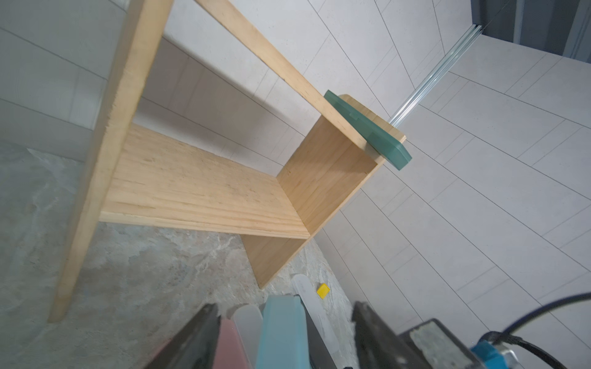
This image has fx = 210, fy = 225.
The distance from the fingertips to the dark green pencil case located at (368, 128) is thirty-one centimetres.
